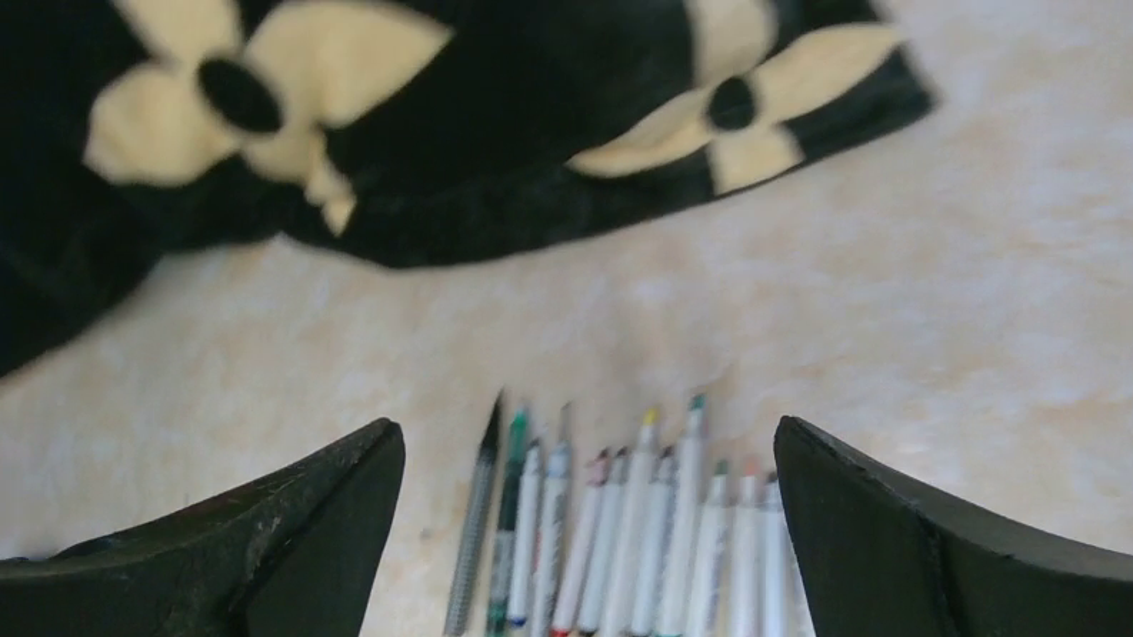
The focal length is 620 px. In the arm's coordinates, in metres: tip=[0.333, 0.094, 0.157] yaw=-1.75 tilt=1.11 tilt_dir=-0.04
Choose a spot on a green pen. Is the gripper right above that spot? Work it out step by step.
Green pen: pixel (506, 522)
Where the gripper would land: (675, 457)
Error right in the picture ≈ -0.082 m
Error up in the picture ≈ -0.030 m
Picture right, in the arm's axes = (cos(yaw), sin(yaw)) = (cos(-1.75), sin(-1.75)) = (-0.178, -0.984)
Picture up, in the arm's axes = (-sin(yaw), cos(yaw)) = (0.984, -0.178)
Move = error right × picture right + error up × picture up = -0.082 × (-0.178, -0.984) + (-0.030) × (0.984, -0.178) = (-0.015, 0.086) m
New position = tip + move = (0.333, 0.094) + (-0.015, 0.086) = (0.318, 0.180) m
Length of the move = √((-0.015)² + 0.086²) = 0.087 m
Lined up (within 0.02 m)? 0.087 ≥ 0.02, so no
